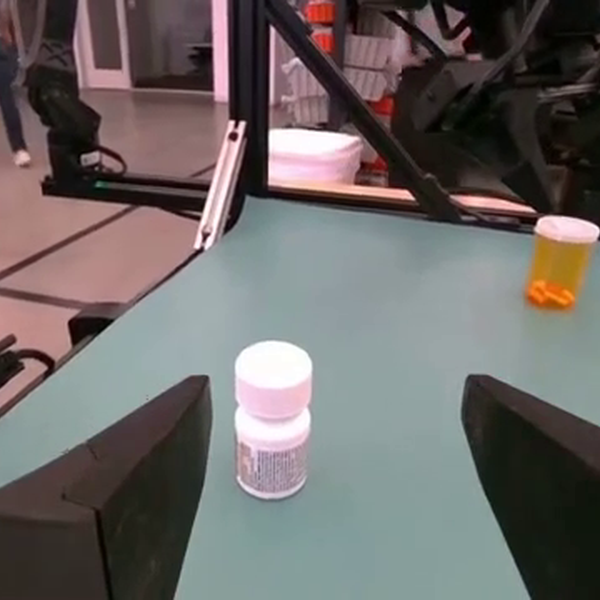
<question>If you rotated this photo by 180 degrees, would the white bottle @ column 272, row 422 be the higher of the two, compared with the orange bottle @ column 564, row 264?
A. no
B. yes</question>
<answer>B</answer>
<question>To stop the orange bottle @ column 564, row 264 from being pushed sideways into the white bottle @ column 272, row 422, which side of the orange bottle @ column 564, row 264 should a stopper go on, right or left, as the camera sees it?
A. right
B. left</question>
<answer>B</answer>
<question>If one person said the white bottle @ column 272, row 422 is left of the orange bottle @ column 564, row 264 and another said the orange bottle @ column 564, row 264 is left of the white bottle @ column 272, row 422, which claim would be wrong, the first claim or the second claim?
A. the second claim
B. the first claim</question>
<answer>A</answer>
